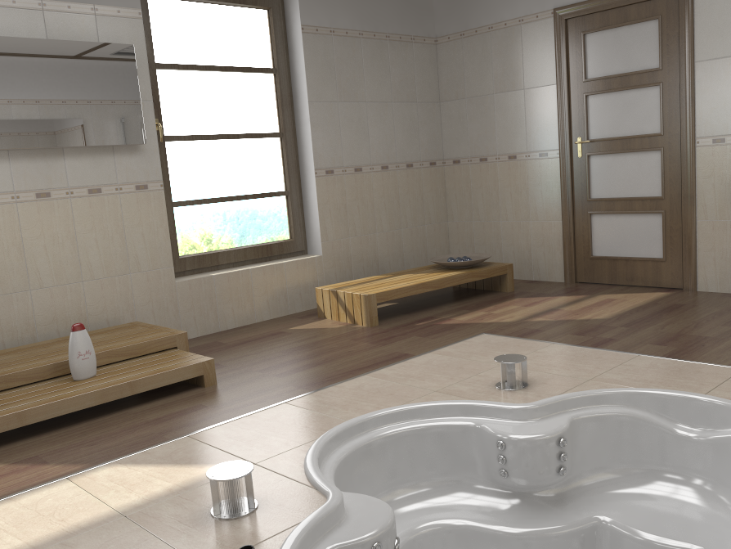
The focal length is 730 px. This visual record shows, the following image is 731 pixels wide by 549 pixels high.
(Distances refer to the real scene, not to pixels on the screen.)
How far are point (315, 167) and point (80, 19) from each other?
6.31ft

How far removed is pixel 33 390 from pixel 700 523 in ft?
9.66

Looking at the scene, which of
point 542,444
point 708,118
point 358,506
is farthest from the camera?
point 708,118

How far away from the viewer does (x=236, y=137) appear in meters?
5.31

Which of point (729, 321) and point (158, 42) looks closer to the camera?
point (729, 321)

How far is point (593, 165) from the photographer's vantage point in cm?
555

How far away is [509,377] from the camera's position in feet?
10.7

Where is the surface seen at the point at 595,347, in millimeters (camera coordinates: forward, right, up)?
(3851, 1233, -390)

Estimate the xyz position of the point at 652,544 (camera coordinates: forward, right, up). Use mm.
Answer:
(2658, 1068, -1003)

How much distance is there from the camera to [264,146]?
549 centimetres

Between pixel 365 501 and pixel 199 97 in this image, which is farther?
pixel 199 97

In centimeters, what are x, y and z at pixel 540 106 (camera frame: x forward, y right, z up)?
(577, 140, 134)

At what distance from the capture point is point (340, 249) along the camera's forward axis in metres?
5.81

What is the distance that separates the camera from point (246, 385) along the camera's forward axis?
370 cm

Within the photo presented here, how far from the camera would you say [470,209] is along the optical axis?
6.46 metres

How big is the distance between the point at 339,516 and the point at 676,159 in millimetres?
3924

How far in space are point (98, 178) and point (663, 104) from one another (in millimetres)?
3819

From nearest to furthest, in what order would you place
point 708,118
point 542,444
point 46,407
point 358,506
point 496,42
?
point 358,506 < point 542,444 < point 46,407 < point 708,118 < point 496,42

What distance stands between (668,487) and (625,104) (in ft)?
10.6

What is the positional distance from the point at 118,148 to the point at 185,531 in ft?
9.76

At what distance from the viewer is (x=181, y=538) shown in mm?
2159

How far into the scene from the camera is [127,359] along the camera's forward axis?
389 cm

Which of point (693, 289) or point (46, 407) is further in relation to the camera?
point (693, 289)
